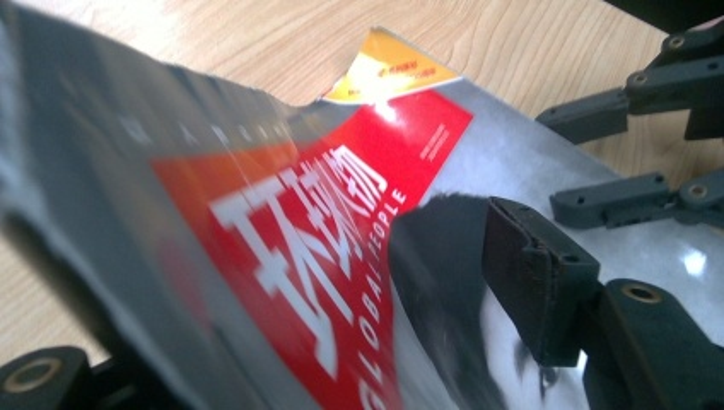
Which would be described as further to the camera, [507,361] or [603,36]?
[603,36]

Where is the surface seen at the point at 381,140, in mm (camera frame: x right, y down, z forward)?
(9, -30, 174)

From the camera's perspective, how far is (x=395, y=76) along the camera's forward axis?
18.3 centimetres

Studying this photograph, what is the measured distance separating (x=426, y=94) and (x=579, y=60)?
0.407 feet

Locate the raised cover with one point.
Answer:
(282,240)

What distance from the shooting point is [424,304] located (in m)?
0.145

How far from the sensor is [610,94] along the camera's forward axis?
163mm

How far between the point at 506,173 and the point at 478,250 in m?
0.041

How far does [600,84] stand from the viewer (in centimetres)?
22.5

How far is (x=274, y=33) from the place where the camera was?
7.80 inches

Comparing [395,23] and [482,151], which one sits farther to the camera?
[395,23]

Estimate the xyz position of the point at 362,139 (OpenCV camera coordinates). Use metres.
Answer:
(0.000, -0.031, 0.173)

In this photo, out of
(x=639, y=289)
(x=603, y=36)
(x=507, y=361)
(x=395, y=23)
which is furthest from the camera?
(x=603, y=36)

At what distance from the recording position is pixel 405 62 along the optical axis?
0.607ft

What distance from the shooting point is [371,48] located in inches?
7.36

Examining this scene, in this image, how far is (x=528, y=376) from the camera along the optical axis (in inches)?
5.44

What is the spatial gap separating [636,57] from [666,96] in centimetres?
11.2
